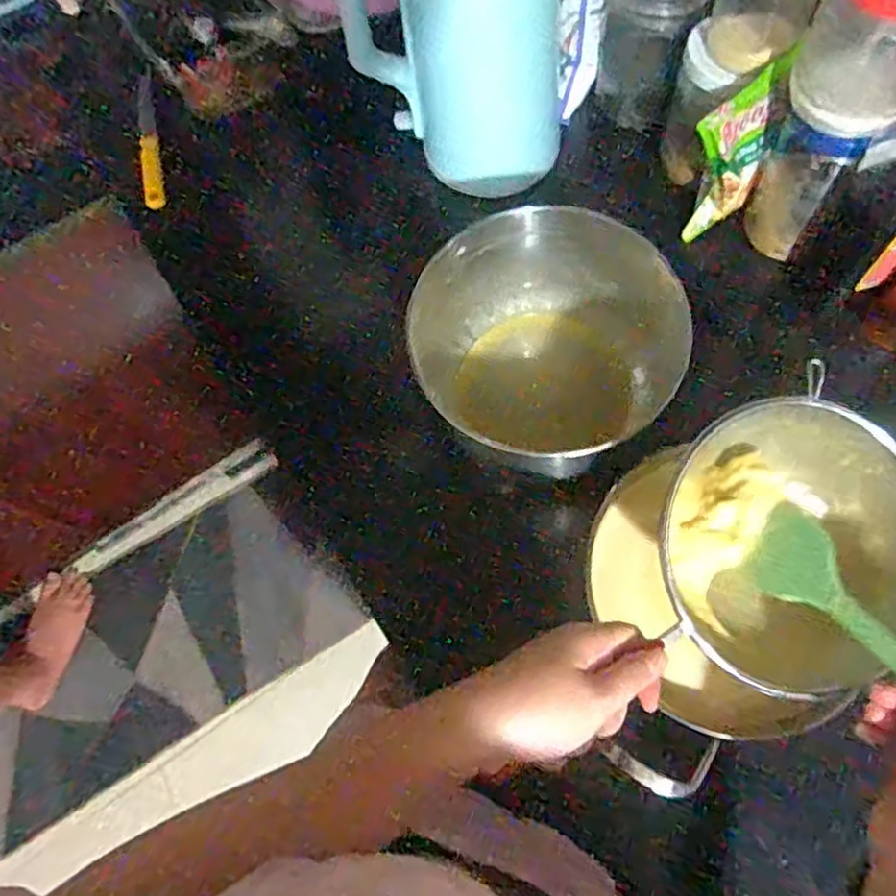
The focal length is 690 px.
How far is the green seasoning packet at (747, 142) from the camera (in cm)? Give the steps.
Edges: (800, 41), (684, 243)
Physical size ≈ 22.1 cm
Size in pixels = √((800 - 684)² + (243 - 41)²) = 233 px
Depth = focal length × physical size / size in pixels = 690 × 22.1 / 233 = 65.4 cm
